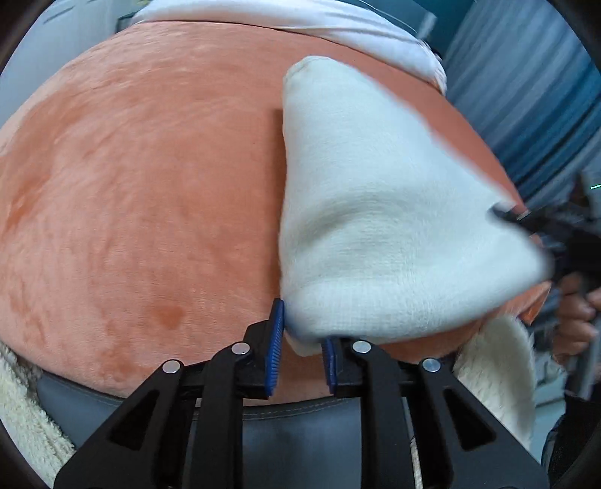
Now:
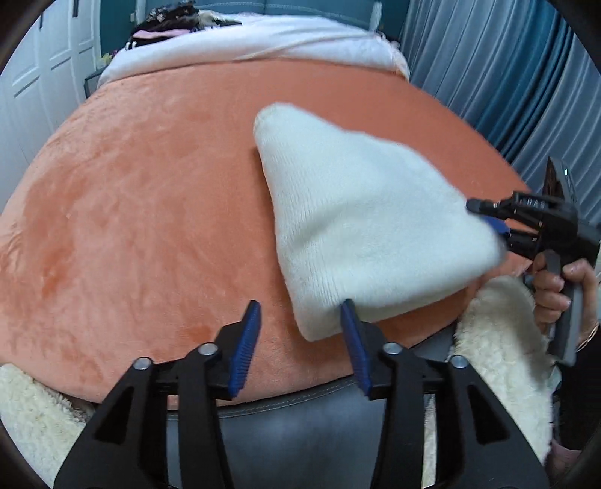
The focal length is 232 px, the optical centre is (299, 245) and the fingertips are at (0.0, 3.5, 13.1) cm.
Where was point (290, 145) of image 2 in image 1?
[321, 107]
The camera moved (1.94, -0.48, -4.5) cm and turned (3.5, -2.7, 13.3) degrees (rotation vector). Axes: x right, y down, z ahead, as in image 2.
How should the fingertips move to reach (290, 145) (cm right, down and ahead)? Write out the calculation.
In image 1: (321, 107)
Lens distortion: too large to triangulate
Estimated depth ≈ 22.3 cm
Right of the camera ≈ -1.0 cm
Down from the camera ≈ -10.3 cm
Offset = (right, down, depth) − fingertips = (-1.0, -10.3, 22.3) − (0.0, 3.5, 13.1) = (-1.0, -13.8, 9.2) cm
Between the fingers? no
